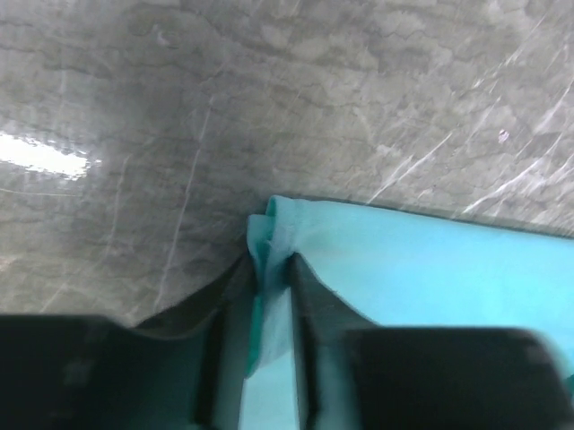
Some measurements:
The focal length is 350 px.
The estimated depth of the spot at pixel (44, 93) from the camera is 10.2 centimetres.
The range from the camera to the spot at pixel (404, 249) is 17.6 centimetres.
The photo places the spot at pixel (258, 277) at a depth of 14.1 centimetres.
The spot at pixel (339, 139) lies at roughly 14.2 centimetres from the camera.
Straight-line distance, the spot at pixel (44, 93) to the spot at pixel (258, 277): 9.4 centimetres.
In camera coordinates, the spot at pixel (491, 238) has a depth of 19.5 centimetres.
